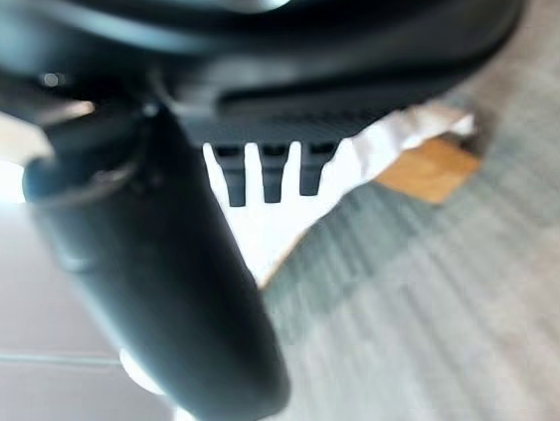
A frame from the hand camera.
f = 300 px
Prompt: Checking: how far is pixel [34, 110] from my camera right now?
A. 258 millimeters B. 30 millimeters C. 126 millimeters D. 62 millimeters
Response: D

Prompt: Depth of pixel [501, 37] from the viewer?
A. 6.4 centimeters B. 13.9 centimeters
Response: A

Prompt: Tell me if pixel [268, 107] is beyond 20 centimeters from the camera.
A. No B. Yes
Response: A

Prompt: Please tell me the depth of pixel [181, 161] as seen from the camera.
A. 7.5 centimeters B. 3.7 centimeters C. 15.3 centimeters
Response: A

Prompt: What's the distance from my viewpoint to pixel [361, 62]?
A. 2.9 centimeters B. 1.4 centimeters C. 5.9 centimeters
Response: C

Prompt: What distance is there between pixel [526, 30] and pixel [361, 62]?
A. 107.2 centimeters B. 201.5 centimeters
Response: A

